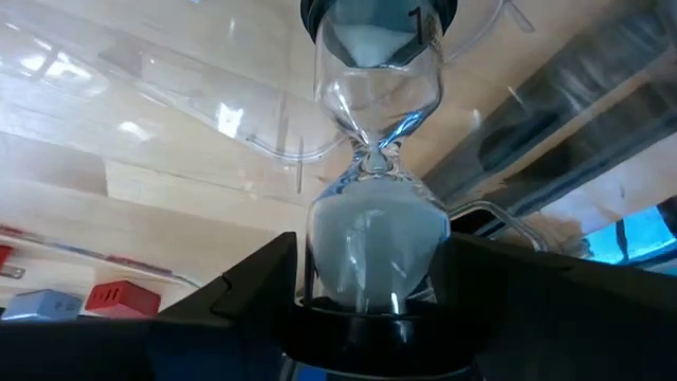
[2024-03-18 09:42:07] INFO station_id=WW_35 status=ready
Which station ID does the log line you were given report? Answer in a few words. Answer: WW_35
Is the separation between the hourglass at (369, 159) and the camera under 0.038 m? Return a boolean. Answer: False
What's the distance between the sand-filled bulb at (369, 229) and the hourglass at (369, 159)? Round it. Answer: 0.02 m.
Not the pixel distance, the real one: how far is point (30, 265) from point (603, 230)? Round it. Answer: 0.51 m.
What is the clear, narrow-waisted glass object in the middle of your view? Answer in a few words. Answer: An hourglass (sand timer)
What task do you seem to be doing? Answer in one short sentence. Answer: You seem to be gripping or handling a sand timer over a table.
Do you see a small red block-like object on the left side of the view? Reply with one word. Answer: Yes
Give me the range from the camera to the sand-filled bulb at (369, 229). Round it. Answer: 0.08 m.
